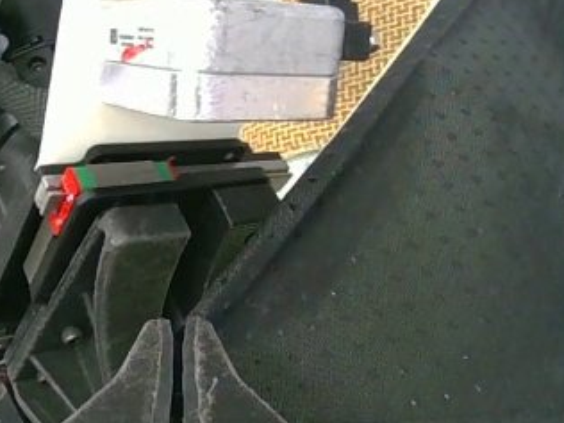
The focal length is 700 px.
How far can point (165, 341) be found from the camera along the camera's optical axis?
0.126 meters

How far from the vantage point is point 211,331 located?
0.136m

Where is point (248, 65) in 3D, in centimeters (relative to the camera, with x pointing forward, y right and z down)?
(13.7, -0.7, -2.8)

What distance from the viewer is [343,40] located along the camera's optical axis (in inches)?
6.15

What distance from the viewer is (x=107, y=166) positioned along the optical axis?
172mm

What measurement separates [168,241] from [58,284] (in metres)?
0.039

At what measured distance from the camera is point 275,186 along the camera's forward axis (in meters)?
0.215

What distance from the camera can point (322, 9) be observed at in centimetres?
14.8

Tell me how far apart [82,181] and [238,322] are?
78 millimetres

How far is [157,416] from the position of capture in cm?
9.0

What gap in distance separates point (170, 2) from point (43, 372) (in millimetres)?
128

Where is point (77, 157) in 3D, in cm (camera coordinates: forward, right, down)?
(17.0, -5.1, -1.3)

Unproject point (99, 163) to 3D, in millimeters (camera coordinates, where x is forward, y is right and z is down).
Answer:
(172, -46, -12)

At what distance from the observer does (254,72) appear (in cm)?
13.8

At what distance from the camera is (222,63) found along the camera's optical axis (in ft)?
0.432
